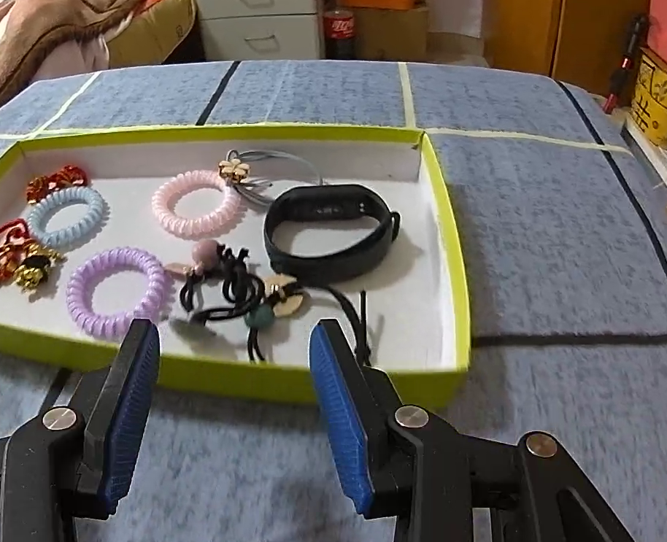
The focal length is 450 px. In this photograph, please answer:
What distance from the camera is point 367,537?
0.137m

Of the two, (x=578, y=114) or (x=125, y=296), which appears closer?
(x=125, y=296)

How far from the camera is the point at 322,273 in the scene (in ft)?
0.658

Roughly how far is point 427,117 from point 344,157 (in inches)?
3.82

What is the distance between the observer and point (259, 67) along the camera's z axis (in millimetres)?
371

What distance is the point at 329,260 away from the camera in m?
0.197

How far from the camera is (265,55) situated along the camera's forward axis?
4.242 ft

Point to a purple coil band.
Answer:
(118,289)

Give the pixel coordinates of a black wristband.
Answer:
(330, 230)

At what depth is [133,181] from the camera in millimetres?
260

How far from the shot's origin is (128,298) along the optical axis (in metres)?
0.198

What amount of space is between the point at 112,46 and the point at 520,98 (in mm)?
930

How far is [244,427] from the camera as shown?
16.3 cm

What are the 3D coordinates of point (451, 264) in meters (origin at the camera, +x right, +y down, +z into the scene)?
(0.050, -0.002, 0.187)

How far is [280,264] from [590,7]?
3.289ft

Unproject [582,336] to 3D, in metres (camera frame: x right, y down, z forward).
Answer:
(0.119, 0.033, 0.188)

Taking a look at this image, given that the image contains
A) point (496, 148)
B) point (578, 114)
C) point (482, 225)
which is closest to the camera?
point (482, 225)

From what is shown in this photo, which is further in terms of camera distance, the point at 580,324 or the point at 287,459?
the point at 580,324

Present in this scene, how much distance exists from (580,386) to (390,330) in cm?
9.1
